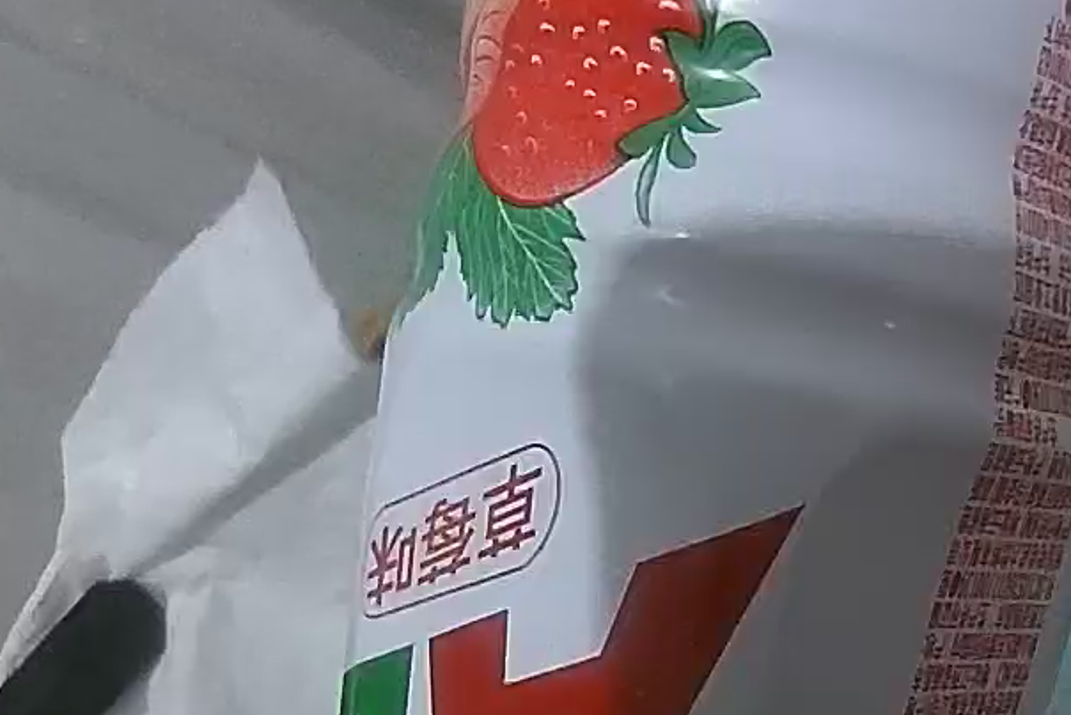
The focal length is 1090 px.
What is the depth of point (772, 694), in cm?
7.2
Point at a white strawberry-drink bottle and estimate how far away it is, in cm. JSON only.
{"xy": [742, 408], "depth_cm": 7.0}
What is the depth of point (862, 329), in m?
0.07
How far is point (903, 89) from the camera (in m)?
0.07
